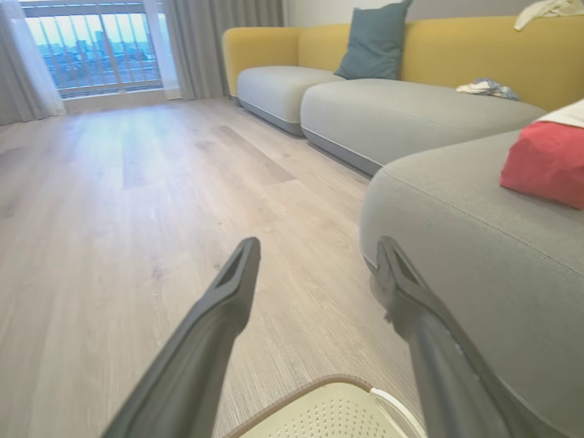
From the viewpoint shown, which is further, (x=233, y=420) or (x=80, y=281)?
(x=80, y=281)

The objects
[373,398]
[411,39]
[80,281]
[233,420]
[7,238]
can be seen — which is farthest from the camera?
[411,39]

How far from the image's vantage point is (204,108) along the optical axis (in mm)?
2922

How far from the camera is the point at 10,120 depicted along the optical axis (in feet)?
9.168

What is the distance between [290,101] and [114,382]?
5.384 feet

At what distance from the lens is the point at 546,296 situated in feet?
1.095

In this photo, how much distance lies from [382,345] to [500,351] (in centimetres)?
26.2

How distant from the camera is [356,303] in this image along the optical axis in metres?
0.738

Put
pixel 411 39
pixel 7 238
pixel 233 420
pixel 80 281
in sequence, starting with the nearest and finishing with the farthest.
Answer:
pixel 233 420
pixel 80 281
pixel 7 238
pixel 411 39

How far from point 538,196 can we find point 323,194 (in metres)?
0.871

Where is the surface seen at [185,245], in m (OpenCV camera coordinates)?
(-0.342, 0.085, 1.015)

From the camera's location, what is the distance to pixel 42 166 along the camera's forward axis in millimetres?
1764

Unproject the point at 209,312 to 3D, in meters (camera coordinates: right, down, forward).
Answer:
(-0.021, 0.024, 0.080)

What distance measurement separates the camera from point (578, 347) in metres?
0.308

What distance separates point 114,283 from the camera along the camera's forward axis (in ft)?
2.881

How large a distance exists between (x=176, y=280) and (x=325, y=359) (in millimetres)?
477

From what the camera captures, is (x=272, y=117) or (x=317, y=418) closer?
(x=317, y=418)

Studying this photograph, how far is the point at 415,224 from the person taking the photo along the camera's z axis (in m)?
0.519

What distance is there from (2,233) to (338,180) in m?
1.299

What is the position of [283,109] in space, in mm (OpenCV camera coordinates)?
(-54, -708, 1915)

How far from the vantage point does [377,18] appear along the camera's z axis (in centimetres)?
165.4

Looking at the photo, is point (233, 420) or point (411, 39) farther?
point (411, 39)

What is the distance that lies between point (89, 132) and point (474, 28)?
8.619 feet
